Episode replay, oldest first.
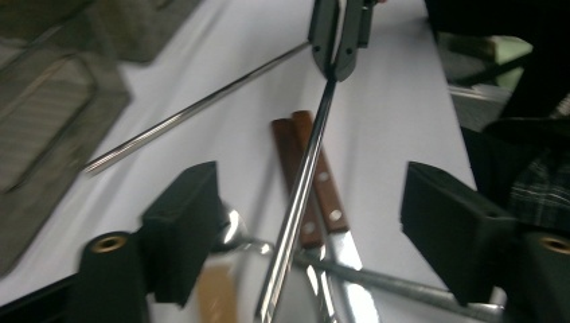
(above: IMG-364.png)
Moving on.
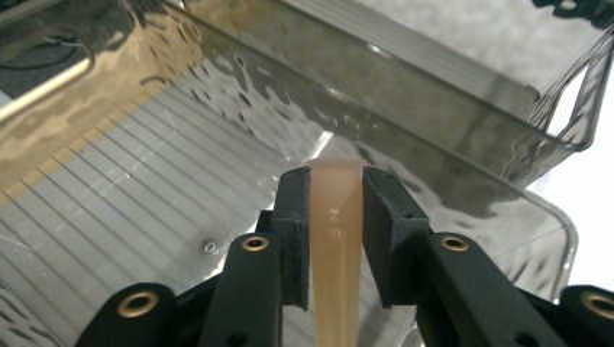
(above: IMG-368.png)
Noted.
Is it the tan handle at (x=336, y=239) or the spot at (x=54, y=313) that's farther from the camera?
The spot at (x=54, y=313) is deeper.
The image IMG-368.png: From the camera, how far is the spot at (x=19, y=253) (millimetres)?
About 165 millimeters from the camera.
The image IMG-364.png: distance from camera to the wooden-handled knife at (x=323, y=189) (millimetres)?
184 millimeters.
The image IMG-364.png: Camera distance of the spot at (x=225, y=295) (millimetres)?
Roughly 140 millimeters.
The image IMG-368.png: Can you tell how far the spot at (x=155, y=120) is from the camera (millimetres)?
The spot at (x=155, y=120) sits about 215 millimeters away.
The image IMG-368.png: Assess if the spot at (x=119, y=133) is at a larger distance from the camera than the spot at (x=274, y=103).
yes
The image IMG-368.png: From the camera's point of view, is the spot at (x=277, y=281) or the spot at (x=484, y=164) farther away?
My answer is the spot at (x=484, y=164).
